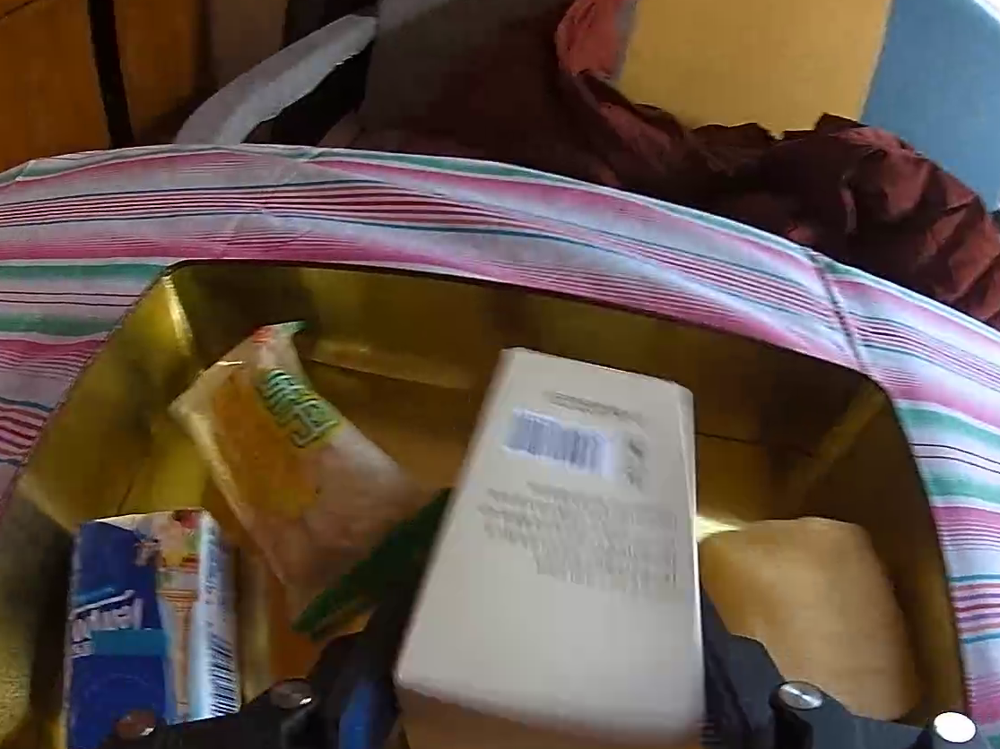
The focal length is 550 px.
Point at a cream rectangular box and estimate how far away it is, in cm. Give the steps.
Location: (557, 550)
Endpoints: (432, 548), (697, 604)
Apparent span = √((697 - 432)² + (604 - 548)²) = 271 px
Physical span ≈ 4.8 cm
Distance from the camera = focal length · physical span / apparent span = 550 · 4.8 / 271 = 9.7 cm
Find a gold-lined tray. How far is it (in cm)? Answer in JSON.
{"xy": [108, 389], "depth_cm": 14.7}
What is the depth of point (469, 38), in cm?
64.9
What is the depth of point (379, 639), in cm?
8.8
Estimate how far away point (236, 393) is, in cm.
15.6
